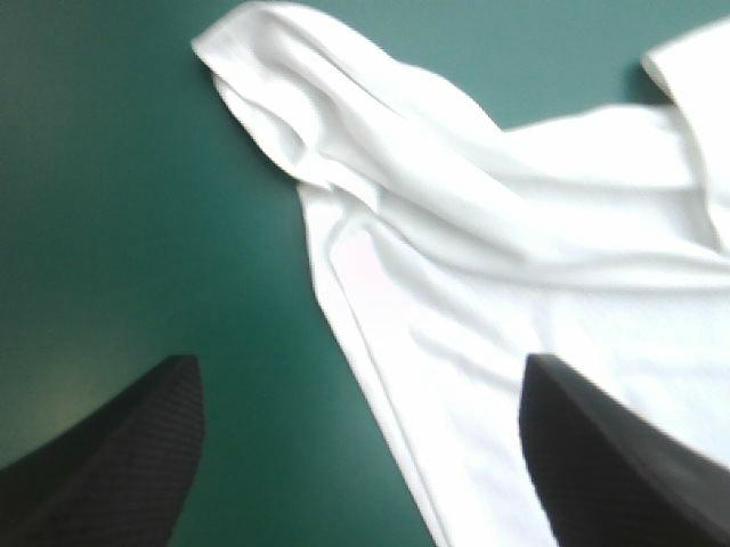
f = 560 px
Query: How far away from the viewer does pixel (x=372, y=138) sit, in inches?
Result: 11.4 inches
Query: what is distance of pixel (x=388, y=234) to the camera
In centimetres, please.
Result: 29.5 centimetres
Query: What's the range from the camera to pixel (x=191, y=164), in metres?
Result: 0.301 metres
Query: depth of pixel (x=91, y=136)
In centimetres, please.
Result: 30.0 centimetres
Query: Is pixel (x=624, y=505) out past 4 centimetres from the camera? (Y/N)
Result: Y
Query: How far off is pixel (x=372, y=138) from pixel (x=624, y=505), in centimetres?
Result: 23.3 centimetres
